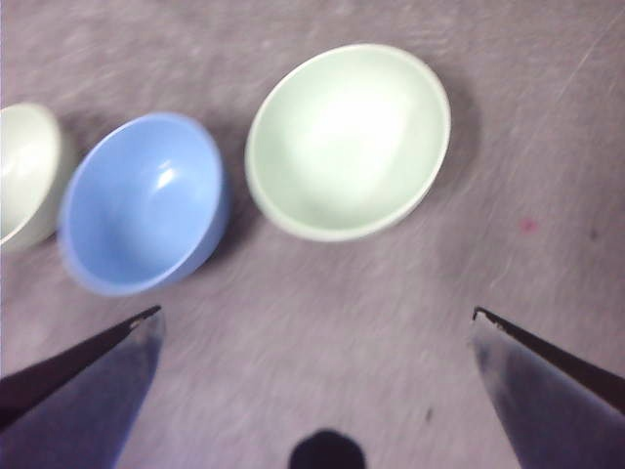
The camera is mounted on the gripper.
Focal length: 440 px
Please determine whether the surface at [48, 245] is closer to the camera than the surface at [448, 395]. No.
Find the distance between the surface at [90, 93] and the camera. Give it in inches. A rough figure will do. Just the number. 18
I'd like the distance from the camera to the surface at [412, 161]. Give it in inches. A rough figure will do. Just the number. 12
